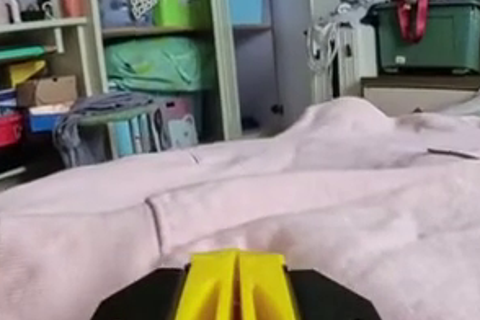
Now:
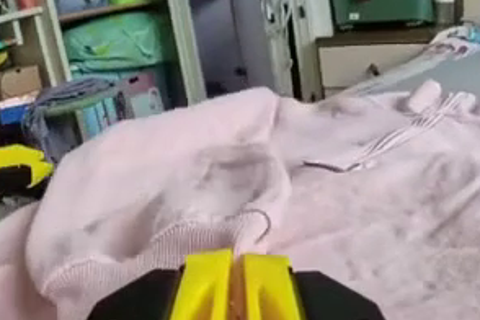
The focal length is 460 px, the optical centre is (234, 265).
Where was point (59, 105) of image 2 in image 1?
[94, 115]
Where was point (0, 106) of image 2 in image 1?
[32, 113]
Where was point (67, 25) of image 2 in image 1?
[110, 40]
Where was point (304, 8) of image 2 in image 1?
[351, 47]
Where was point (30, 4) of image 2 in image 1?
[74, 13]
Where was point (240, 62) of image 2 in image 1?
[277, 100]
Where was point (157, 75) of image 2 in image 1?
[194, 103]
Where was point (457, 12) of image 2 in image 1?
out of view
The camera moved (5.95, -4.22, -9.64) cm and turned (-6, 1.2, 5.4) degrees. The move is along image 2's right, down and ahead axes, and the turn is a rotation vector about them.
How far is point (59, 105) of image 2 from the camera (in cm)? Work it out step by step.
Match in image 1: (94, 115)
Lens distortion: too large to triangulate
Estimated depth ≈ 141.6 cm
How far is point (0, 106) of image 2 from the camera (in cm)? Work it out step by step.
Match in image 1: (32, 113)
Lens distortion: too large to triangulate
Estimated depth ≈ 164.4 cm
